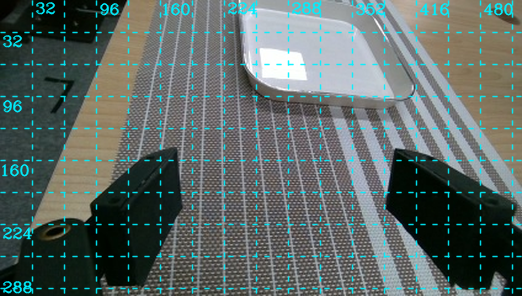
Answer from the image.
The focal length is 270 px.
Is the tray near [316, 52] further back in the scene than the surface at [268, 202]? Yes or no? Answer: Yes.
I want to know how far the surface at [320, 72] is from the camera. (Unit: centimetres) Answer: 24.6 cm.
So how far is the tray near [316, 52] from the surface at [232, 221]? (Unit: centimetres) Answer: 18.9 cm.
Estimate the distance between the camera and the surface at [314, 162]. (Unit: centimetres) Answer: 18.8 cm.
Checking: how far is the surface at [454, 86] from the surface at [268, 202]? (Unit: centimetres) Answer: 24.9 cm.
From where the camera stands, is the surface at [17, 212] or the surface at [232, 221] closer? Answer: The surface at [232, 221].
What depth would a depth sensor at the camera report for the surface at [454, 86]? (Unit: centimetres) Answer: 27.8 cm.
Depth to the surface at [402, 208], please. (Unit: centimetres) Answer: 8.7 cm.
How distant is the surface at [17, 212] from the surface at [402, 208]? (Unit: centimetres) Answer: 96.4 cm.
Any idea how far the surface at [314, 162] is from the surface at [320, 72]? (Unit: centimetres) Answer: 10.1 cm.
